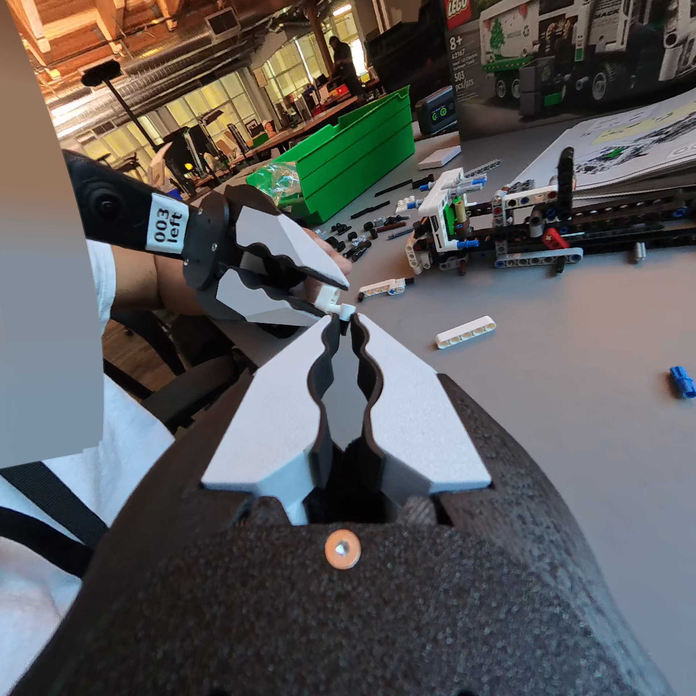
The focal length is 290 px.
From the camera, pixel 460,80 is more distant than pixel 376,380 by 0.355 meters.
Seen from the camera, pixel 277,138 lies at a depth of 3.306 meters.
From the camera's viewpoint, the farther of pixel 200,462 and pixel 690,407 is pixel 690,407.
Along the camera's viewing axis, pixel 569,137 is 0.346 meters out.
